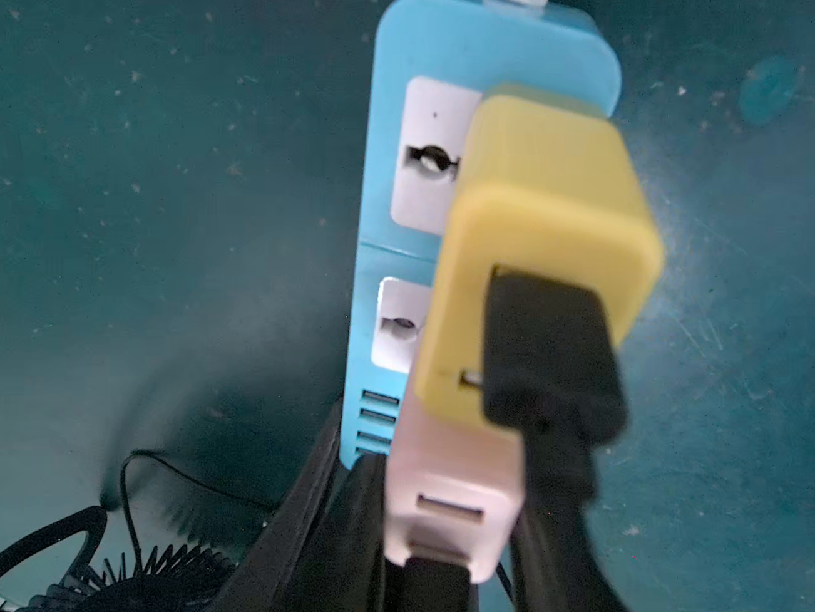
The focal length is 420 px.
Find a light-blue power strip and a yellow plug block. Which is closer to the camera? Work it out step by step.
Light-blue power strip: at (452, 35), depth ≈ 7.9 cm
Yellow plug block: at (548, 210), depth ≈ 5.8 cm
Depths: 5.8 < 7.9
Answer: yellow plug block
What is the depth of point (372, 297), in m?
0.11
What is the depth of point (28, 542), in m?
0.25
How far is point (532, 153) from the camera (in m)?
0.06
